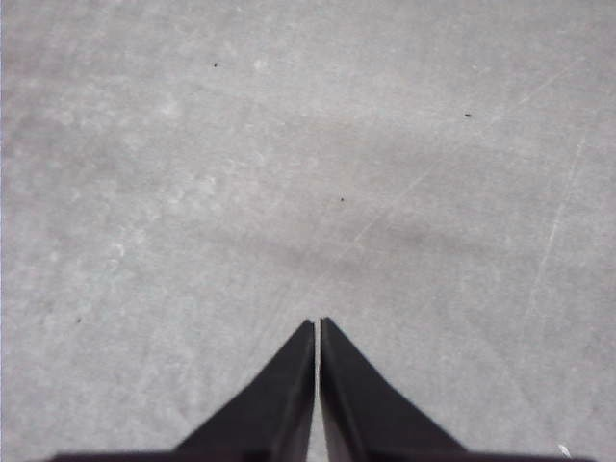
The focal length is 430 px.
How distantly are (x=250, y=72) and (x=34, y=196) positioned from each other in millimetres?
208

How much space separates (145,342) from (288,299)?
0.108m

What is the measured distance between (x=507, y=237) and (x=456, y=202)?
0.046 meters

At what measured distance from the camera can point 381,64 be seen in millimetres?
387

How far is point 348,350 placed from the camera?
4.09 inches

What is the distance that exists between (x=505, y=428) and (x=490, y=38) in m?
0.323

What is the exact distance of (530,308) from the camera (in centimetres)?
31.9

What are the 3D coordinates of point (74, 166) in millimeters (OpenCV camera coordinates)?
(-201, -53, 364)

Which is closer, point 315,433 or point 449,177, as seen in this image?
point 315,433

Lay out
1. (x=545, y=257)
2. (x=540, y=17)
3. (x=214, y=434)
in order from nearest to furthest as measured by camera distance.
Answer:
(x=214, y=434)
(x=545, y=257)
(x=540, y=17)

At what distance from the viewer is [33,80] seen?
15.40 inches

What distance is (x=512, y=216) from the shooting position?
0.341 m

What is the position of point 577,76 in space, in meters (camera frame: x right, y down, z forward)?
(0.225, -0.133, 0.378)

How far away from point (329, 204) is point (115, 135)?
0.193m

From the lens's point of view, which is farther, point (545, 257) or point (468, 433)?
point (545, 257)

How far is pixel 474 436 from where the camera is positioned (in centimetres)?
29.4

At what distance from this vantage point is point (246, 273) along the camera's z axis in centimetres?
33.3

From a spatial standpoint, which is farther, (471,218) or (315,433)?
(471,218)

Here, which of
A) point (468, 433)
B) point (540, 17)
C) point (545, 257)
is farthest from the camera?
point (540, 17)

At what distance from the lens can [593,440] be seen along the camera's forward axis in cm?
29.1

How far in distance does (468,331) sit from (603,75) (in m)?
0.257

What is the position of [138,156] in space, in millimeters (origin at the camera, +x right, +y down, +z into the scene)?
(-149, -61, 365)

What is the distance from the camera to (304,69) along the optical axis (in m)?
0.388
